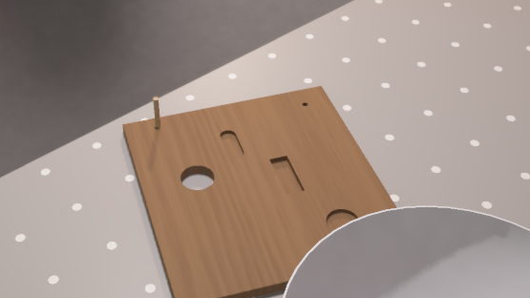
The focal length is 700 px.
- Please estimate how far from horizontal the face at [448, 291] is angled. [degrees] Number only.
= 53
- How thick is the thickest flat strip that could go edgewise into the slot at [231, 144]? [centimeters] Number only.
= 1.5
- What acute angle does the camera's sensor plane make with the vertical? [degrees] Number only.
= 43
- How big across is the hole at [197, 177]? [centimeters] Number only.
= 3.0
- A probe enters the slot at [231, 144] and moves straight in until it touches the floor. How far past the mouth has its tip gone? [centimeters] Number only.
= 0.4
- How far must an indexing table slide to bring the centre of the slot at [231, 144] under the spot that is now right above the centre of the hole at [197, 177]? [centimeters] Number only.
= 5.3
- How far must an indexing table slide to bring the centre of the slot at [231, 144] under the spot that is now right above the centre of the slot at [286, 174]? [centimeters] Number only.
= 6.2
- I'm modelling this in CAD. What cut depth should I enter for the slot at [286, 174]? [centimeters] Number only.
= 0.6
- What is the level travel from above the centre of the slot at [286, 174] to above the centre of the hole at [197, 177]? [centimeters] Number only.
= 7.9
